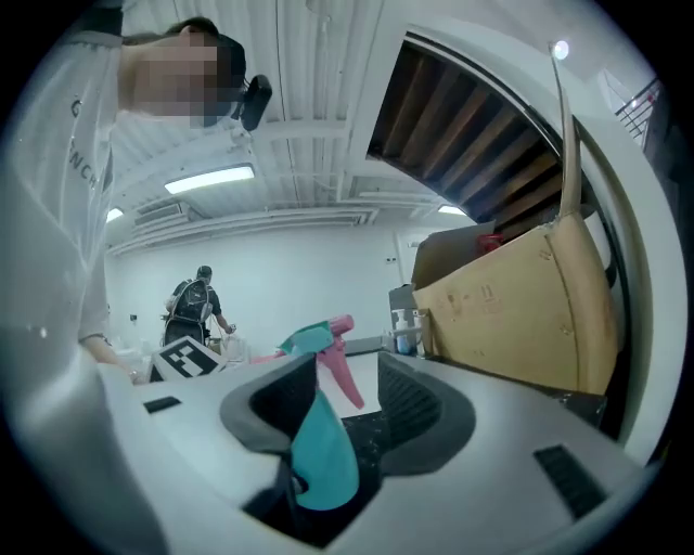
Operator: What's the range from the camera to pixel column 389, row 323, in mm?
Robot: About 2566 mm.
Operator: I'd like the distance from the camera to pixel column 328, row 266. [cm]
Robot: About 262.0 cm.
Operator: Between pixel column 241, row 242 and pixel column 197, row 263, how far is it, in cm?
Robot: About 92.2 cm.
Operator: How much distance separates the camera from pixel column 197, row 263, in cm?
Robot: About 228.8 cm.
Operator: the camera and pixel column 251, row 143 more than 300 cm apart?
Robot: No.
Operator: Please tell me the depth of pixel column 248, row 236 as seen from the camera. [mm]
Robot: About 2511 mm.
